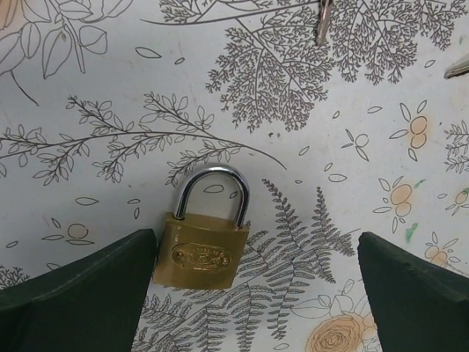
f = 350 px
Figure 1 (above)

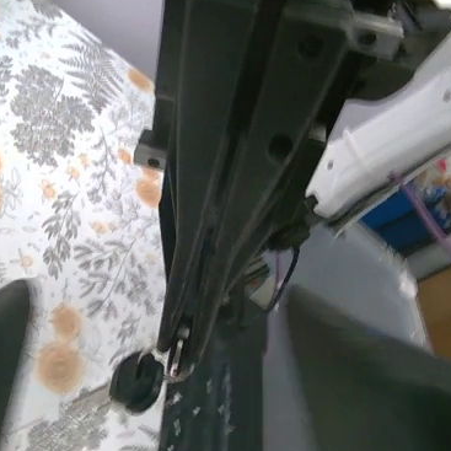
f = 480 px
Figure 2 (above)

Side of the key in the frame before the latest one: right.
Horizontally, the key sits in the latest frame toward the left.
